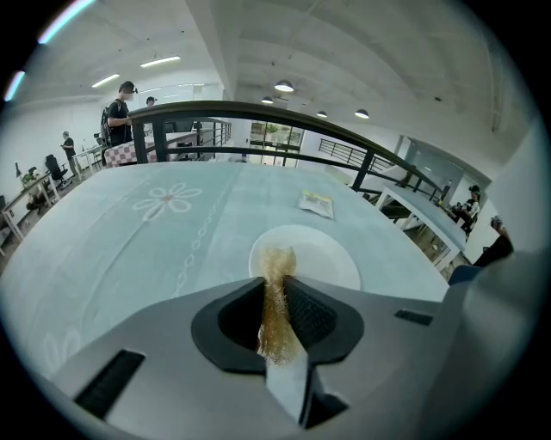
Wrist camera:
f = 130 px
Between the plate seen at (314, 259) and the tuft seen at (275, 296), which is nearer the lens?
A) the plate B) the tuft
Answer: B
Estimate the distance between the camera and the spot at pixel (263, 230).
A) 443 millimeters B) 148 millimeters C) 307 millimeters D) 213 millimeters
Answer: D
Tell me how far it is between the tuft seen at (275, 296) and the plate seen at (314, 259).
A) 348 millimeters B) 97 millimeters C) 52 millimeters D) 184 millimeters
Answer: B
Let me know the depth of the spot at pixel (321, 296).
A) 72 millimeters B) 40 millimeters C) 130 millimeters D) 22 millimeters
Answer: A
Okay, the spot at pixel (390, 237) versus the spot at pixel (366, 254): which one's closer to the camera?
A) the spot at pixel (390, 237) B) the spot at pixel (366, 254)
Answer: B
Tell me how far it is between the spot at pixel (390, 237) and the spot at pixel (201, 199).
A) 449 millimeters B) 275 millimeters C) 168 millimeters D) 734 millimeters
Answer: A
